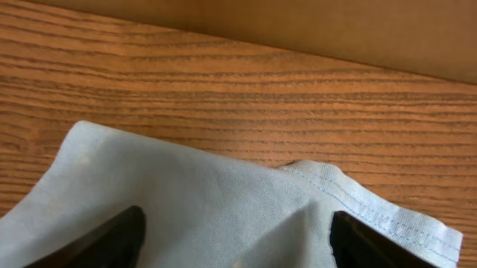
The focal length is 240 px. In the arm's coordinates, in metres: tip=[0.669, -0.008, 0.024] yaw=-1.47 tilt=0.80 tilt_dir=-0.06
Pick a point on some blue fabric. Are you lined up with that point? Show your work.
Blue fabric: at (239, 214)
Going straight down, the gripper lands at: (229, 219)
Gap right in the picture ~ 0.005 m
Gap up in the picture ~ 0.001 m
Picture right, in the arm's axes = (cos(yaw), sin(yaw)) = (cos(-1.47), sin(-1.47)) = (0.101, -0.995)
Picture up, in the arm's axes = (-sin(yaw), cos(yaw)) = (0.995, 0.101)
Move = gap right * picture right + gap up * picture up = 0.005 * (0.101, -0.995) + 0.001 * (0.995, 0.101) = (0.002, -0.005) m
New position = tip + move = (0.669, -0.008) + (0.002, -0.005) = (0.671, -0.013) m
Distance to move = sqrt(0.002**2 + (-0.005)**2) = 0.005 m
Lined up (within 0.02 m)? 0.005 < 0.02, so yes
